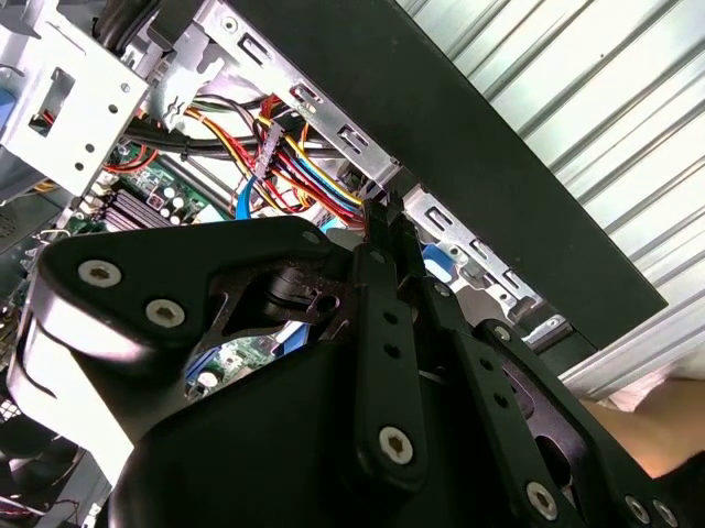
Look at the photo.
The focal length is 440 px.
Between the spot at (637, 331) and the spot at (389, 265), the lens is nearest to the spot at (389, 265).
Measured from the camera, the spot at (586, 443) is 3.6 inches away.
From the spot at (637, 331) to the spot at (231, 418) it is 18.3 inches.
The distance from the camera to the spot at (434, 178) is 6.4 inches.
